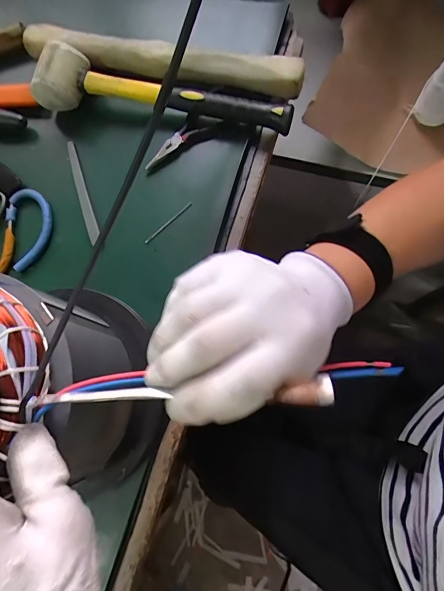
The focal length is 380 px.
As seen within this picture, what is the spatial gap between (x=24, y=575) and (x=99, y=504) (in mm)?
226

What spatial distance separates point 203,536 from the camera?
1.050 meters

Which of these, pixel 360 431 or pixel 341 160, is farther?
pixel 341 160

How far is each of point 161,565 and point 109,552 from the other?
0.848 meters

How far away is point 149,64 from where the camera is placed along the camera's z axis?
42.7cm

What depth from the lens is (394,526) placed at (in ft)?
1.289

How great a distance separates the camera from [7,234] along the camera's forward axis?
0.408 meters

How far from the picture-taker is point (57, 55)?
39.7cm

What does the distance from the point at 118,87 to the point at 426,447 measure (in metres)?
0.496

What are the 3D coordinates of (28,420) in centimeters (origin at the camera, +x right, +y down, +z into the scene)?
(-9.8, 6.3, 19.1)

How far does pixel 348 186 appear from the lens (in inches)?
24.04

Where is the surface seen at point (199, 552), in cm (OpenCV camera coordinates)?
(-6.3, 70.7, 103.6)

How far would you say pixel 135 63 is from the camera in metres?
0.428

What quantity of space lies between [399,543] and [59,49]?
0.626 meters

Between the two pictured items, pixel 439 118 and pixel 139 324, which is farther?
pixel 439 118

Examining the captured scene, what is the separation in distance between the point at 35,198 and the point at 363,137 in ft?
2.050

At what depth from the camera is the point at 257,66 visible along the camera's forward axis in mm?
399

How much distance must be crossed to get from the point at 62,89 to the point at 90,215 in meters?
0.139

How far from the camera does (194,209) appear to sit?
395mm

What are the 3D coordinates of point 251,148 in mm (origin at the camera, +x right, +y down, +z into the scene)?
(33, -163, 417)

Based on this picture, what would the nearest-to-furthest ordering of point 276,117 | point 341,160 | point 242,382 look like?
point 242,382, point 276,117, point 341,160

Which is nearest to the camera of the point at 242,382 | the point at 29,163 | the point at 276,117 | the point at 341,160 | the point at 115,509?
the point at 242,382
